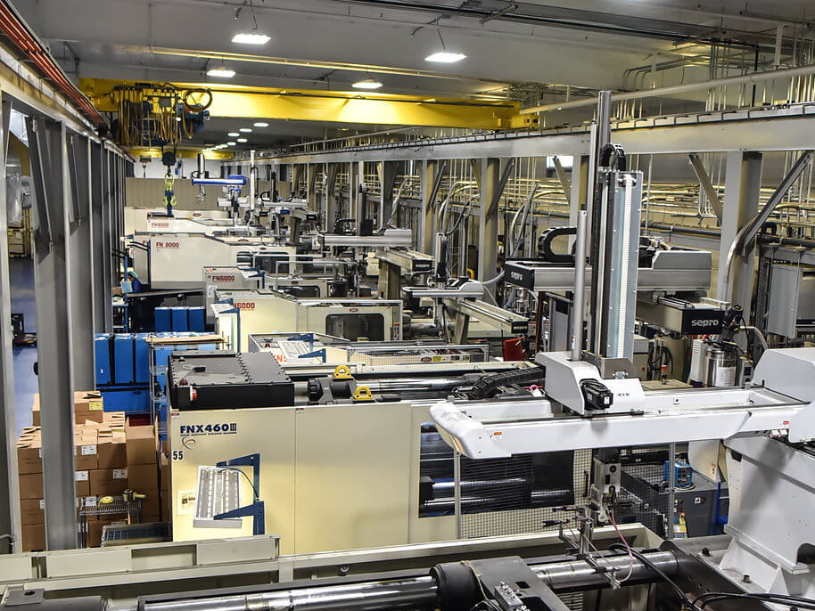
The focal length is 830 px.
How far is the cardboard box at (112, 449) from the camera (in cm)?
488.7
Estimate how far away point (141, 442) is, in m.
4.898
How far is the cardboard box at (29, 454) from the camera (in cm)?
468.8
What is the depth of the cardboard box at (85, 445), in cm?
488.3
